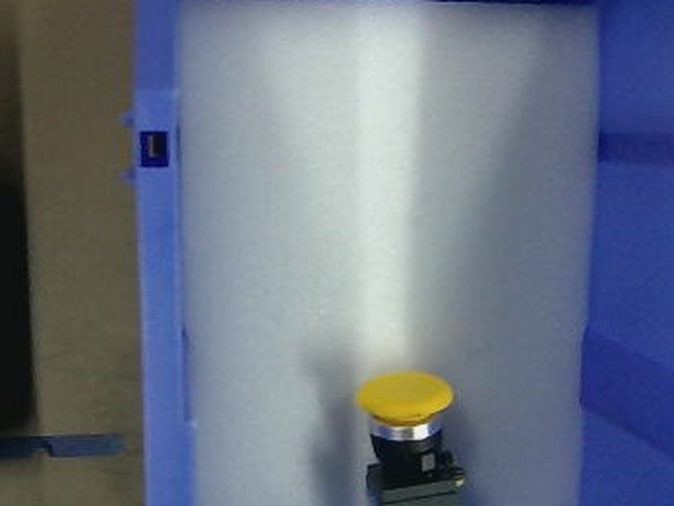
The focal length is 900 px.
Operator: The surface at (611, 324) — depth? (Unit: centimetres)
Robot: 37.6cm.
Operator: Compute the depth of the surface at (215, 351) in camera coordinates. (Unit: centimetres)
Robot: 36.6cm.
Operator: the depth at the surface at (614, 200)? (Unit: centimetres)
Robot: 37.3cm.
